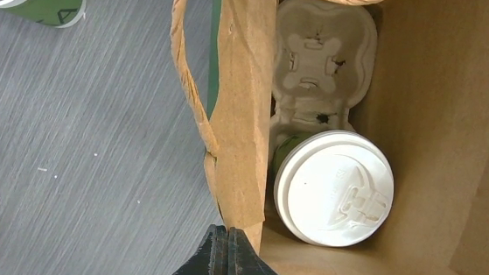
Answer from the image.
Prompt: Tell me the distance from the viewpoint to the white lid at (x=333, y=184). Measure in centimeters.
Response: About 24.9 centimeters

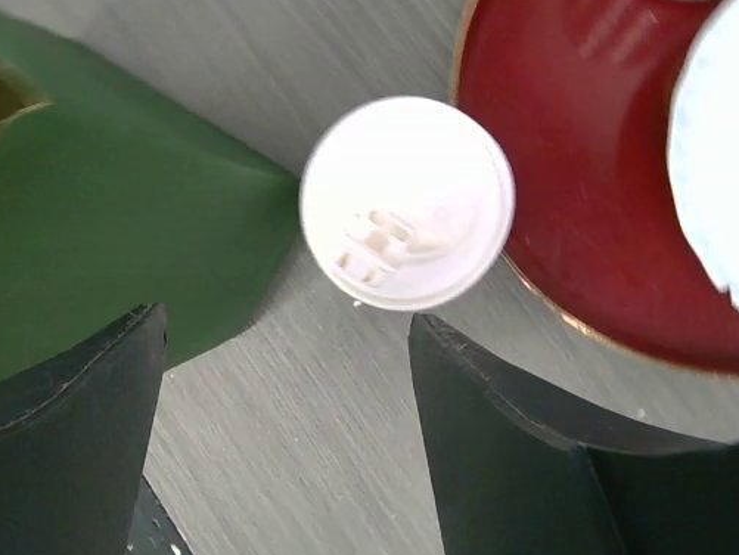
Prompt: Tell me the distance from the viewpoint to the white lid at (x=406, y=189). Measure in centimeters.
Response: About 23.8 centimeters

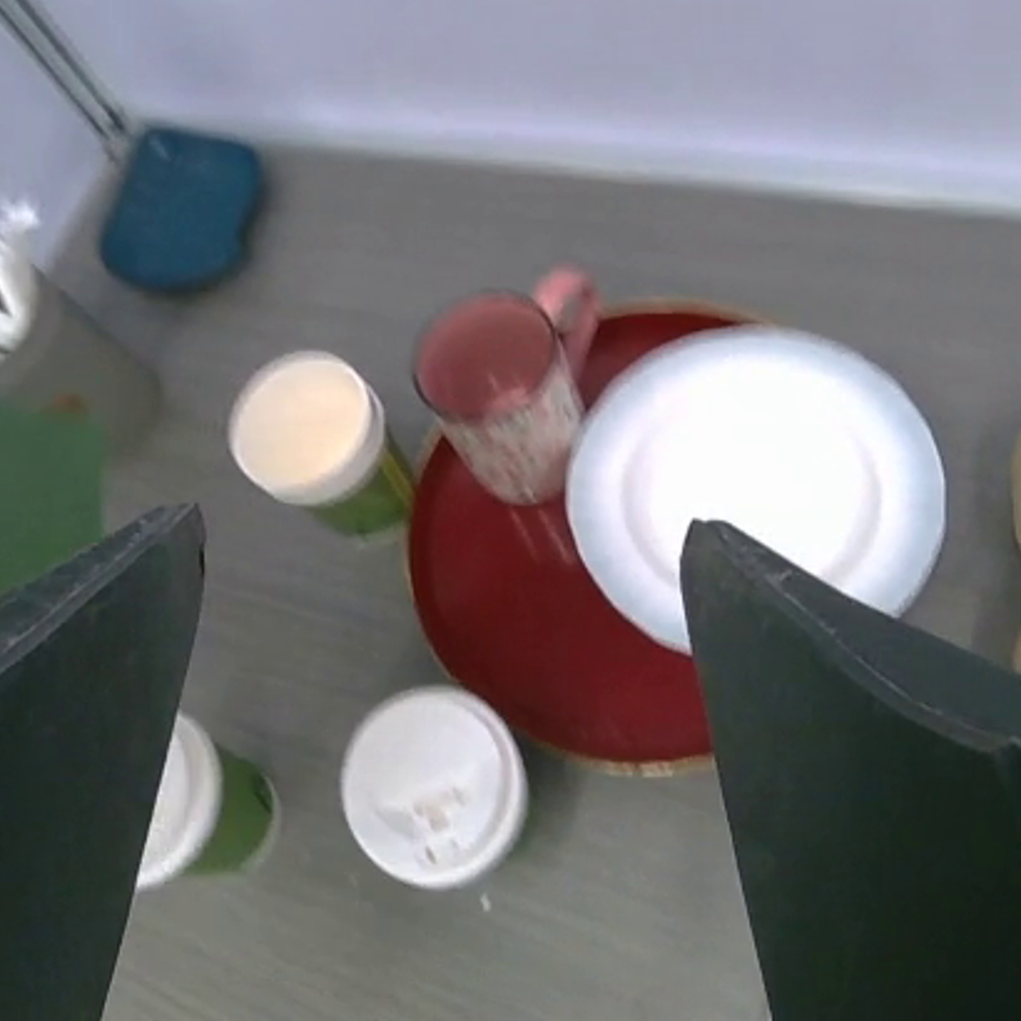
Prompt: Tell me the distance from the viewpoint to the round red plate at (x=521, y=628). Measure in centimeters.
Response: About 60.3 centimeters

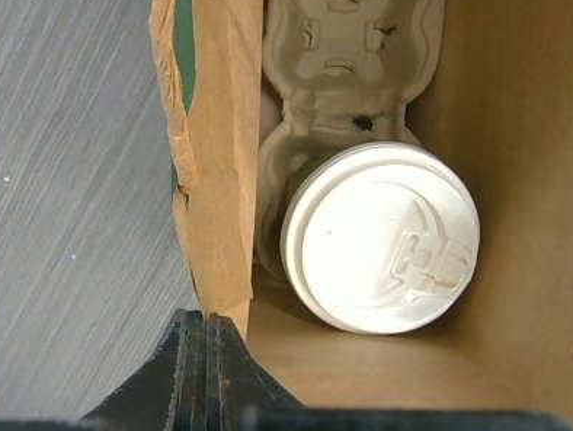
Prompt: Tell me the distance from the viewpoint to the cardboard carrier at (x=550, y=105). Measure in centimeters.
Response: About 22.8 centimeters

